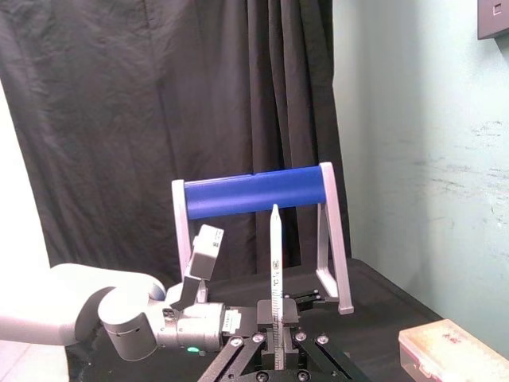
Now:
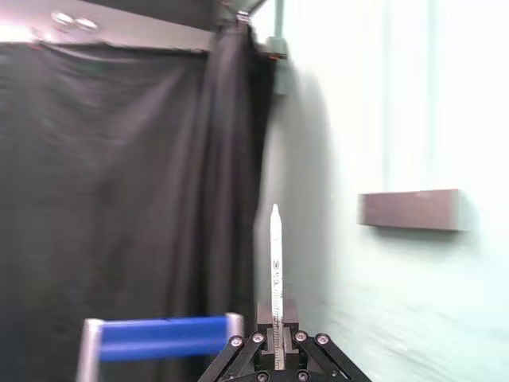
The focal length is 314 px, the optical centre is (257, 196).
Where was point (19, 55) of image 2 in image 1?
out of view
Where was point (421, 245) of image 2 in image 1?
out of view
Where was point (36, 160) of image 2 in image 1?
[92, 69]
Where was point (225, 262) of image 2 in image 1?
[302, 130]
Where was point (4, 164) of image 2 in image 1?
[66, 80]
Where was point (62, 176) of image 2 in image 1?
[120, 81]
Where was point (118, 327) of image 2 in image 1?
[199, 186]
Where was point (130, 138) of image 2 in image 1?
[175, 23]
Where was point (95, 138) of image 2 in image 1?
[141, 32]
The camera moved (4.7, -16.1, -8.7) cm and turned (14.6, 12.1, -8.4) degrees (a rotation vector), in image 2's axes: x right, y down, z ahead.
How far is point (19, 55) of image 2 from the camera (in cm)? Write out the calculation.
Match in image 1: out of view, so can't triangulate
Estimated depth ≈ 129.0 cm
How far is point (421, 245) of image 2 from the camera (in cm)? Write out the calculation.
Match in image 1: out of view, so can't triangulate
Estimated depth ≈ 72.4 cm
